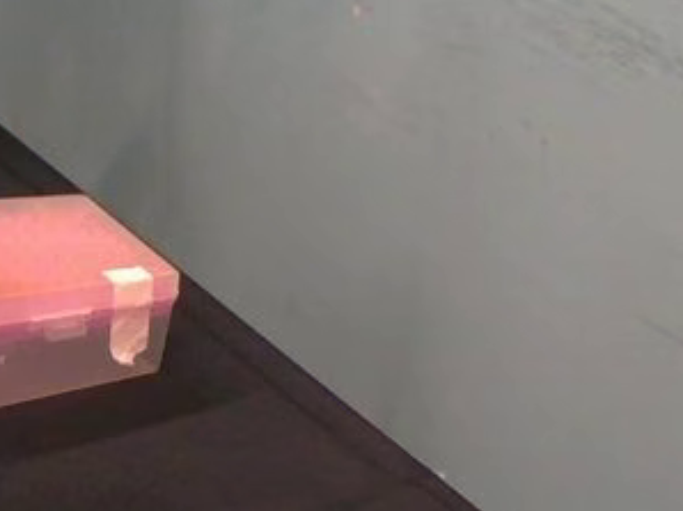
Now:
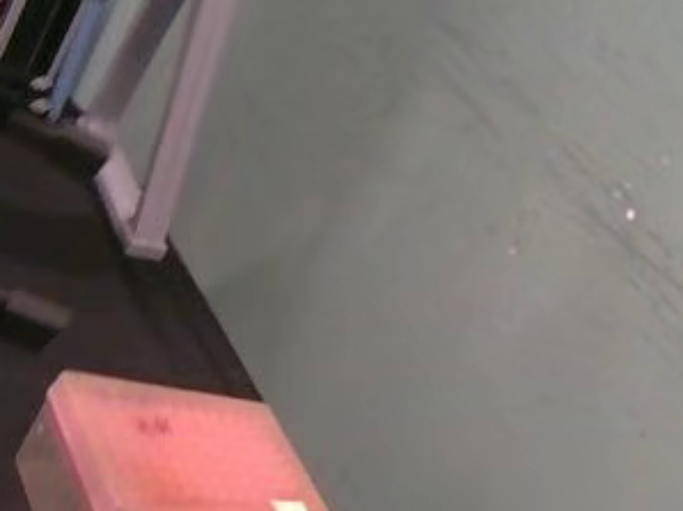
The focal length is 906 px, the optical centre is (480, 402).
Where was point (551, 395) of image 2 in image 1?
[445, 141]
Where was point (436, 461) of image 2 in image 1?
[365, 257]
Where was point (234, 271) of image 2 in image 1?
[110, 155]
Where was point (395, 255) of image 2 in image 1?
[248, 67]
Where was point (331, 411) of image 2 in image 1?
[252, 252]
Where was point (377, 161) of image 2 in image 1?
out of view
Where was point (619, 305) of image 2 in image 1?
[477, 18]
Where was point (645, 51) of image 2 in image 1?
out of view
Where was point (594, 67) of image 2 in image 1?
out of view
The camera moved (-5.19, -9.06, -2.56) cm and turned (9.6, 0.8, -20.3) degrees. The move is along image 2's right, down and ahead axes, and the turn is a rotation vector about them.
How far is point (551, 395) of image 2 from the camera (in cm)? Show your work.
In image 1: (445, 141)
Lens distortion: small
With the camera's turn undone = (445, 141) rotated by (-9.6, -0.8, 20.3) degrees = (498, 298)
Parallax in y = 298 - 395 = -97 px
Pixels from centre = 298 - 402 = -104 px
Depth = (focal length * move down - pixels from centre * move ahead) / parallax = (906 * (-9.06) - (-104) * (-2.56)) / (-97) = (-8208.36 - 266.24) / (-97) = -8474.6 / (-97) = 87.4 cm
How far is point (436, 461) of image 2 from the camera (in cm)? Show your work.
In image 1: (365, 257)
Lens distortion: small
With the camera's turn undone = (365, 257) rotated by (-9.6, -0.8, 20.3) degrees = (385, 374)
Parallax in y = 374 - 461 = -87 px
Pixels from centre = 374 - 402 = -28 px
Depth = (focal length * move down - pixels from centre * move ahead) / parallax = (906 * (-9.06) - (-28) * (-2.56)) / (-87) = (-8208.36 - 71.68) / (-87) = -8280.04 / (-87) = 95.2 cm
